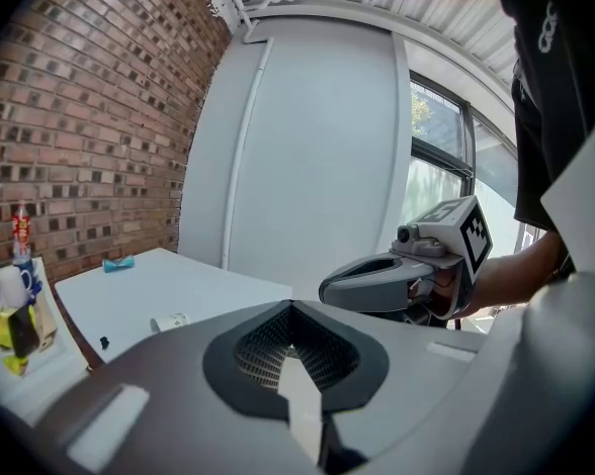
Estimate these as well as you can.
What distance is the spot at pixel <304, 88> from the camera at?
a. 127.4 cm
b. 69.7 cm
b. 69.7 cm
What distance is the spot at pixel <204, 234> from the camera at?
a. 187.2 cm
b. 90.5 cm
b. 90.5 cm
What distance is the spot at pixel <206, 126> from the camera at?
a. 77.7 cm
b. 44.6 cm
a. 77.7 cm
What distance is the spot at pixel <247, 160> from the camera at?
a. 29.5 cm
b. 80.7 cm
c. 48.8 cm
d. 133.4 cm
b. 80.7 cm
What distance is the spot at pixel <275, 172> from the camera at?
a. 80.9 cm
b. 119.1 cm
a. 80.9 cm
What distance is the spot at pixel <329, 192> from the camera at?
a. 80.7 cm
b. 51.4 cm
a. 80.7 cm
